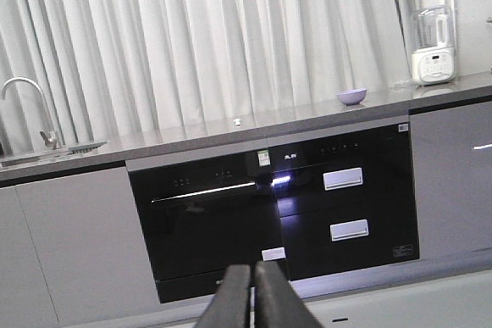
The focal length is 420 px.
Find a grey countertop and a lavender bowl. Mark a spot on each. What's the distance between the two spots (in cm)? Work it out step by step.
Grey countertop: at (201, 136), depth: about 174.1 cm
Lavender bowl: at (353, 96), depth: about 179.5 cm
Difference across the image: about 66.8 cm
Depth difference = 179.5 - 174.1 = 5.4 cm
Straight-line distance = sqrt(difference across the image^2 + depth difference^2) = sqrt(66.8^2 + 5.4^2) = 67.0 cm
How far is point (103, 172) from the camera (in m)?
1.70
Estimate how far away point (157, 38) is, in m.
2.18
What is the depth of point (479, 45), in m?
2.23
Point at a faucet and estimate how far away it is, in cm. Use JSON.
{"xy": [50, 138], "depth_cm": 213.0}
